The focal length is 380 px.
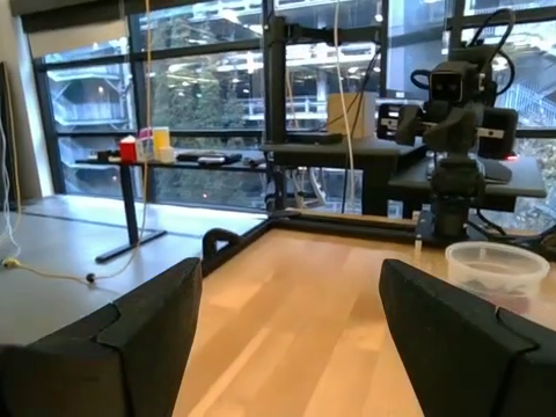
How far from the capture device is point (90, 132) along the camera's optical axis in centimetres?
443.4

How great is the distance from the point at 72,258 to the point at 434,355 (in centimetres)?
330.3

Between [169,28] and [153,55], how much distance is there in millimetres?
326

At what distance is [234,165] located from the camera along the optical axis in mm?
2148

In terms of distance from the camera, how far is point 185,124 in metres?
3.872

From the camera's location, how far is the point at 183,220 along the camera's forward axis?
12.240 feet

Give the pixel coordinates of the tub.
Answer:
(497, 269)

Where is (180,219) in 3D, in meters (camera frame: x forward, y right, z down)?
(3.775, -1.001, 0.112)

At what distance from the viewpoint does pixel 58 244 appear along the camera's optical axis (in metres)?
3.194

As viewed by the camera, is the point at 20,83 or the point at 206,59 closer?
the point at 206,59

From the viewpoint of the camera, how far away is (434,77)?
541mm

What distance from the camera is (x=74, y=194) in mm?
4743

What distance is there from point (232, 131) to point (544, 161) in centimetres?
259.2

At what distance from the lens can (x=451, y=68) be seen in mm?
527

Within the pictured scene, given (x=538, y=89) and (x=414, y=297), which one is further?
(x=538, y=89)

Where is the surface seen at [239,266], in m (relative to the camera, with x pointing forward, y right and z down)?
(0.655, -0.069, 0.102)

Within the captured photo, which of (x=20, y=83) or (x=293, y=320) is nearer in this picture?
(x=293, y=320)

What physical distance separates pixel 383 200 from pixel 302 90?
7.734ft
